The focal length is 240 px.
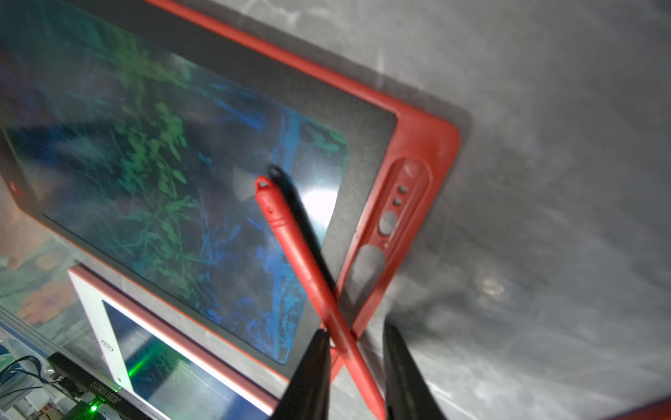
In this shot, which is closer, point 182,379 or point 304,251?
point 304,251

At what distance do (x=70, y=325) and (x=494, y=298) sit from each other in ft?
1.134

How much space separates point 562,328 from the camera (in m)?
0.068

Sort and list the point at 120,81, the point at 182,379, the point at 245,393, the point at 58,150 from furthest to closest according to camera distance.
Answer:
1. the point at 182,379
2. the point at 245,393
3. the point at 58,150
4. the point at 120,81

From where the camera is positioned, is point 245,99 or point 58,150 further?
point 58,150

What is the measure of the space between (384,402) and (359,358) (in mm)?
36

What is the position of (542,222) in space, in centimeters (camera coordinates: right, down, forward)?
(5.1, 0.3, 5.8)

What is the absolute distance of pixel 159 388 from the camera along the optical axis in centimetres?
22.2

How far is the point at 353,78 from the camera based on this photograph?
0.060m

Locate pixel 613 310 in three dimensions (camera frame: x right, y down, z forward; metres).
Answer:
(0.073, 0.025, 0.061)

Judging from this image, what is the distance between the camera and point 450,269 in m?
0.073

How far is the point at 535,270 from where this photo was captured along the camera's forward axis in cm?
6.4

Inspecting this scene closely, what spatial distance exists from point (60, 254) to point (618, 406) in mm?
297

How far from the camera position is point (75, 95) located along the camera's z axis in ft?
0.313

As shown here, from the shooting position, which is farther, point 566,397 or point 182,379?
point 182,379

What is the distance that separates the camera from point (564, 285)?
2.48 inches

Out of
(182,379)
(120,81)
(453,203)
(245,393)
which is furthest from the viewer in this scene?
(182,379)

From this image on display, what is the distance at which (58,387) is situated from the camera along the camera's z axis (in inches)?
12.58

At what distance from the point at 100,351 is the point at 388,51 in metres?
0.338

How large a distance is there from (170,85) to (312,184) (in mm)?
55

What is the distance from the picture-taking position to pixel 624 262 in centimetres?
5.6

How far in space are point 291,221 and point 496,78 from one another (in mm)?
64

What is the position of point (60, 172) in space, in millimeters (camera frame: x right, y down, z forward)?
(-136, -17, 122)
